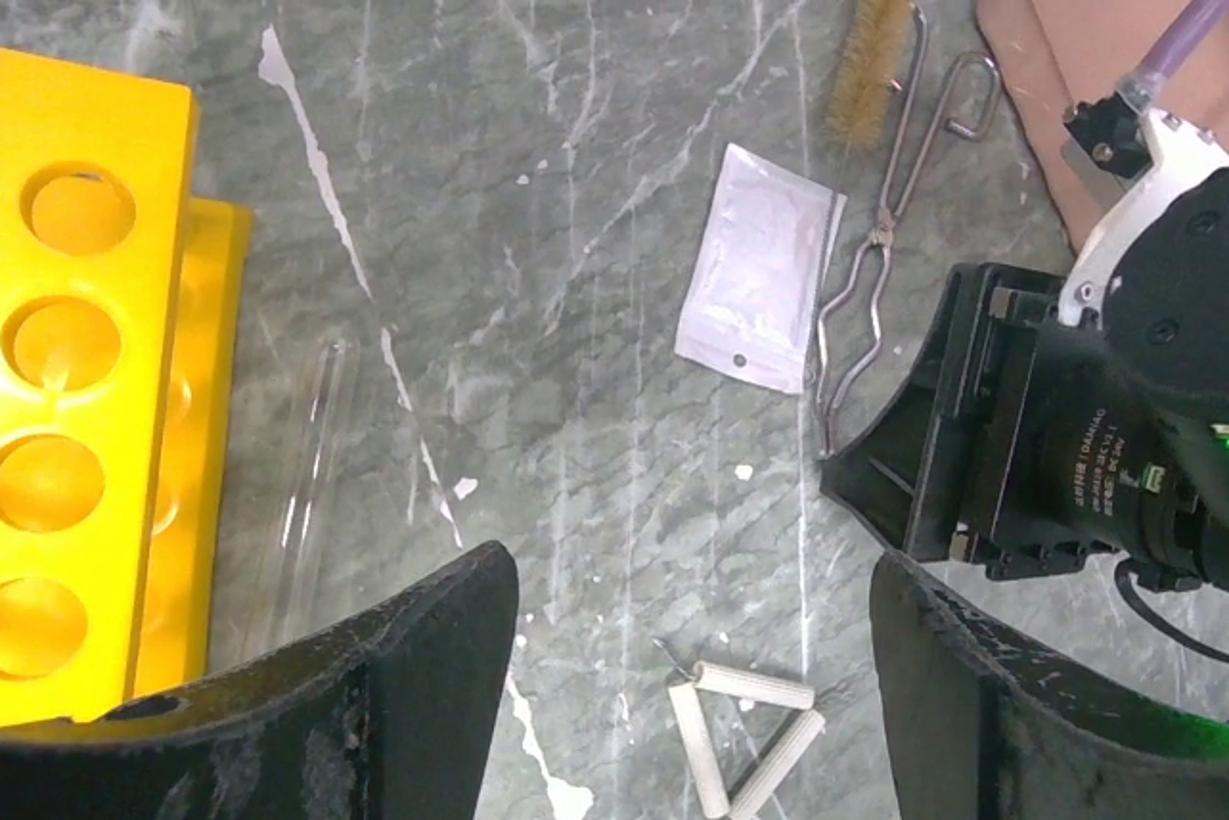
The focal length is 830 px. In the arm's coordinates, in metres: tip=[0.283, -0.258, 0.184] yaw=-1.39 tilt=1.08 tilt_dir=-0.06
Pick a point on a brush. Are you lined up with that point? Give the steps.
Brush: at (877, 37)
Spot straight below the gripper: (519, 571)
Offset right in the image ~ 0.153 m
Offset up in the image ~ 0.255 m
Image right, in the arm's axes = (cos(yaw), sin(yaw)) = (cos(-1.39), sin(-1.39)) = (0.180, -0.984)
Image up, in the arm's axes = (-sin(yaw), cos(yaw)) = (0.984, 0.180)
Move = offset right * image right + offset up * image up = 0.153 * (0.180, -0.984) + 0.255 * (0.984, 0.180) = (0.278, -0.105) m
Target = tip + move = (0.283, -0.258) + (0.278, -0.105) = (0.561, -0.363) m
Distance to move = sqrt(0.278**2 + (-0.105)**2) = 0.297 m
Lined up (within 0.02 m)? 0.297 >= 0.02, so no
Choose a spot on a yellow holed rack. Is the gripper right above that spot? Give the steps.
Yellow holed rack: at (81, 315)
Spot straight below the gripper: (519, 571)
Offset right in the image ~ -0.119 m
Offset up in the image ~ 0.055 m
Image right, in the arm's axes = (cos(yaw), sin(yaw)) = (cos(-1.39), sin(-1.39)) = (0.180, -0.984)
Image up, in the arm's axes = (-sin(yaw), cos(yaw)) = (0.984, 0.180)
Move = offset right * image right + offset up * image up = -0.119 * (0.180, -0.984) + 0.055 * (0.984, 0.180) = (0.033, 0.127) m
Target = tip + move = (0.283, -0.258) + (0.033, 0.127) = (0.316, -0.131) m
Distance to move = sqrt(0.033**2 + 0.127**2) = 0.131 m
Lined up (within 0.02 m)? 0.131 >= 0.02, so no
